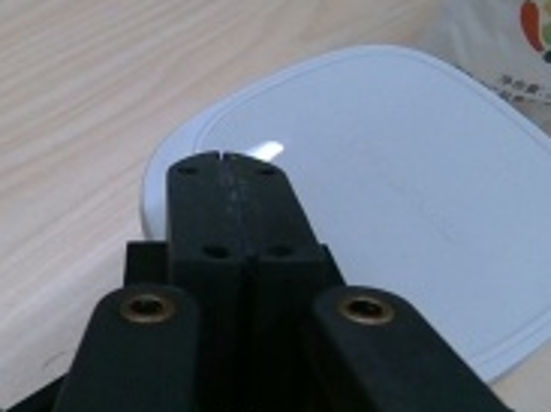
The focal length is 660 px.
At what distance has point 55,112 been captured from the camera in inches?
10.85

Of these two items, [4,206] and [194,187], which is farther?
[4,206]

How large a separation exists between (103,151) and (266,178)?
0.17 metres

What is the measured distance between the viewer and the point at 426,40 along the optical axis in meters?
0.33

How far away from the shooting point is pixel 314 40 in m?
0.34

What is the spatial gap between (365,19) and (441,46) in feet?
0.17

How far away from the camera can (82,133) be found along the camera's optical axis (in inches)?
10.70

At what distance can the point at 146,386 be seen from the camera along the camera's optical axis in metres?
0.06

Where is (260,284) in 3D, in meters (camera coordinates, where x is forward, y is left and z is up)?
(0.085, 0.002, -0.010)

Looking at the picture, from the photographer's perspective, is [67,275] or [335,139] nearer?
[335,139]

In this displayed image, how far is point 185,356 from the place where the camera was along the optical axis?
0.07 metres

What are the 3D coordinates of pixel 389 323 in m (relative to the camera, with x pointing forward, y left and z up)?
(0.076, -0.013, -0.013)

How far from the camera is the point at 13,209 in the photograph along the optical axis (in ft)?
0.80

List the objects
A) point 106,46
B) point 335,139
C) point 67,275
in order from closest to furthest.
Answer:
point 335,139 < point 67,275 < point 106,46

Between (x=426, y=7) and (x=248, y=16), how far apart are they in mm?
99

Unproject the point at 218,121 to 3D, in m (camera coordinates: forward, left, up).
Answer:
(0.139, 0.013, 0.018)

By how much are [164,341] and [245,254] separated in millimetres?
21

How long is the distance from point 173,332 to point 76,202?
0.630 ft

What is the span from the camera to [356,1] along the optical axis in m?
0.36

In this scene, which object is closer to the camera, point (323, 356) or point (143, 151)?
point (323, 356)

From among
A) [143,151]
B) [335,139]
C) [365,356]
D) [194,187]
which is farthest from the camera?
[143,151]

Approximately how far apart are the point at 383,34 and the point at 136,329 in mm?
303

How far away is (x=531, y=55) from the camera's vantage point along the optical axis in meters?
0.29
